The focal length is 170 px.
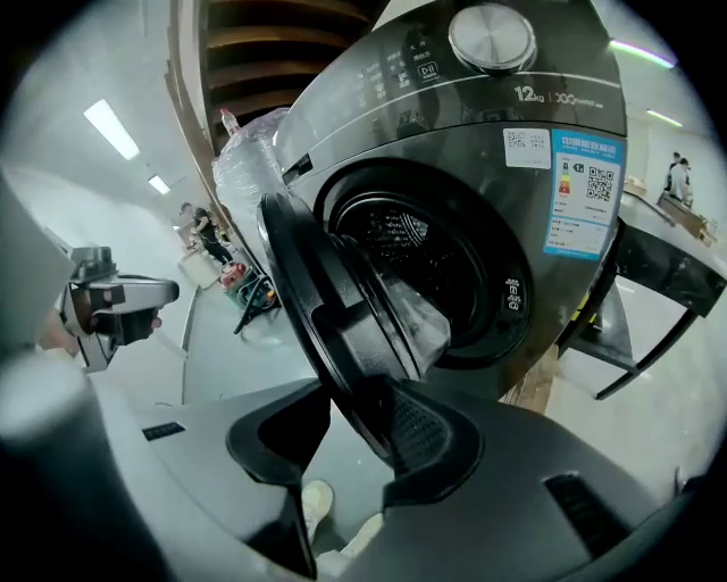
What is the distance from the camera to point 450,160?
0.422 ft

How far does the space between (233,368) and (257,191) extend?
1.156 meters

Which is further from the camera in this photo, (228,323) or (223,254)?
(223,254)

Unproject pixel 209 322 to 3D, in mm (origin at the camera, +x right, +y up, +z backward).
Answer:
(-1804, -364, -1597)

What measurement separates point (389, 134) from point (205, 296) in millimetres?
3472

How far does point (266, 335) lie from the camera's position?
3.667ft

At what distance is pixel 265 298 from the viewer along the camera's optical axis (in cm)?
130.3

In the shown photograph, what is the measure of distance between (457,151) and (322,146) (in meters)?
0.201

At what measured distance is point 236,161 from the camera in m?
0.524

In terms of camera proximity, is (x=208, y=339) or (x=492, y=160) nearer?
(x=492, y=160)

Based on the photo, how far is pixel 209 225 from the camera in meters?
2.356

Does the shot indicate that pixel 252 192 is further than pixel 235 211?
No

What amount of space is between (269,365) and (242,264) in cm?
87.7

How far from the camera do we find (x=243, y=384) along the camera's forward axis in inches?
34.44

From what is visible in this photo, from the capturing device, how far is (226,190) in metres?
0.680

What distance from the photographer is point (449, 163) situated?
13.1 centimetres

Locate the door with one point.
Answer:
(331, 297)

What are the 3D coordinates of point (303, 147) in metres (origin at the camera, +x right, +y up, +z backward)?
(-0.104, 0.255, -0.240)
